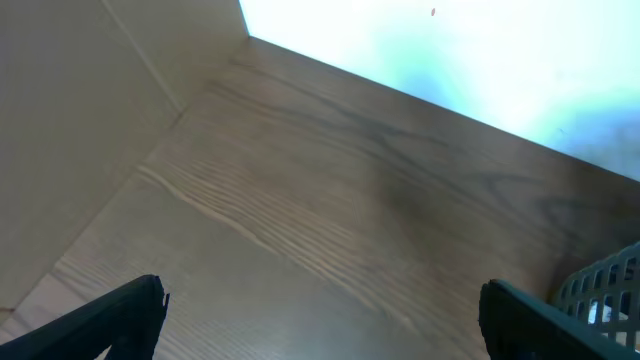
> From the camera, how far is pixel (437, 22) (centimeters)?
I'd estimate 45.0 cm.
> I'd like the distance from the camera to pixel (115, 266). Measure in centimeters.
Around 48.2 cm.
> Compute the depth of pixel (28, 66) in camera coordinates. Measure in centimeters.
Approximately 34.7 cm.
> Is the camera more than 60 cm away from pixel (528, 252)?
no
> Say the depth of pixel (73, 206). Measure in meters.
Approximately 0.471 m.
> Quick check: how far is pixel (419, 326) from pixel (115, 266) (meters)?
Looks like 0.446 m.
